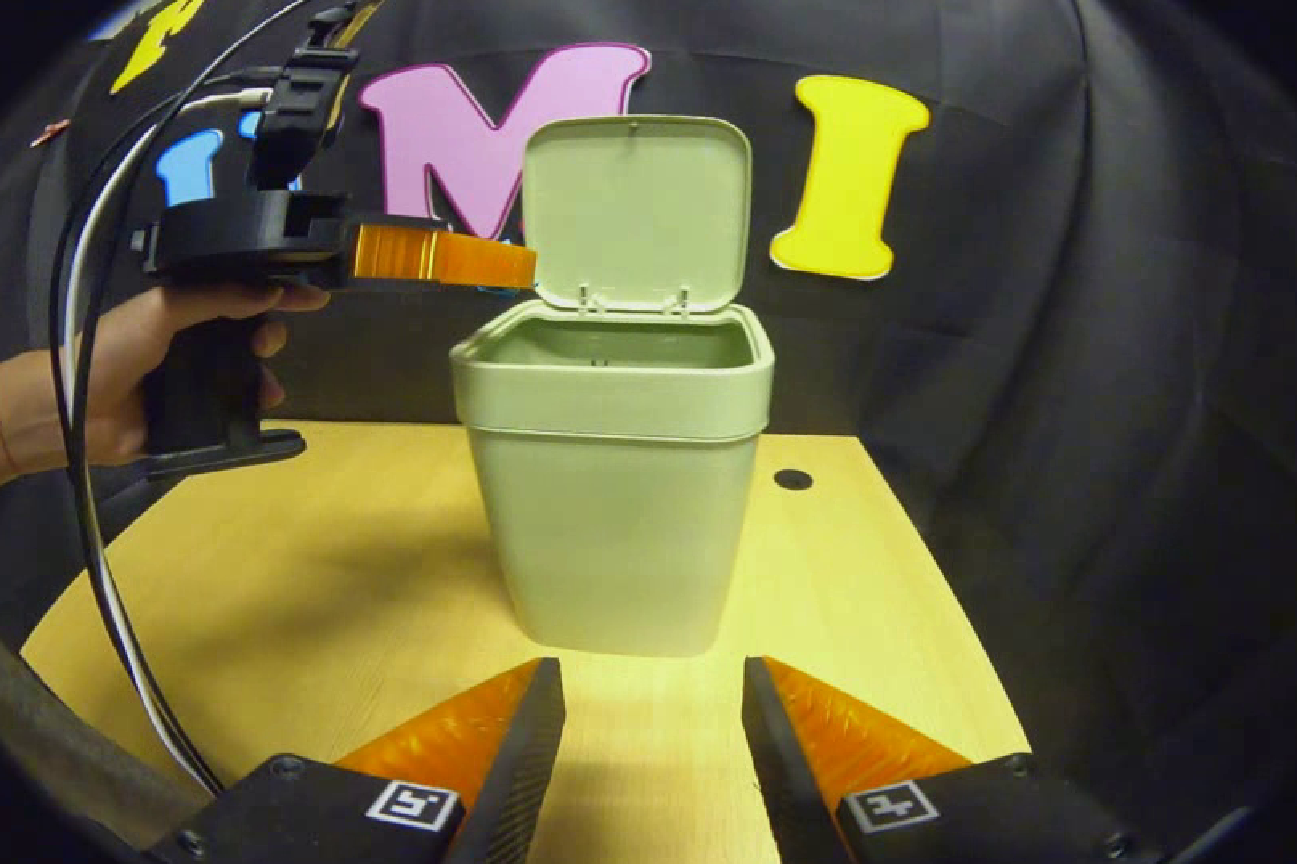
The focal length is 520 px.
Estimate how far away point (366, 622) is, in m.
0.42
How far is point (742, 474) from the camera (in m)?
0.32
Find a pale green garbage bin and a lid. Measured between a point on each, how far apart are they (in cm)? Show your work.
Pale green garbage bin: pixel (613, 379), depth ≈ 28.0 cm
Lid: pixel (634, 179), depth ≈ 37.2 cm
Offset across the image ≈ 21.0 cm
Depth offset = 37.2 − 28.0 = 9.2 cm
Straight-line distance = √(offset across the image² + depth offset²) = √(21.0² + 9.2²) = 22.9 cm
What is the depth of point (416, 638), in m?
0.41
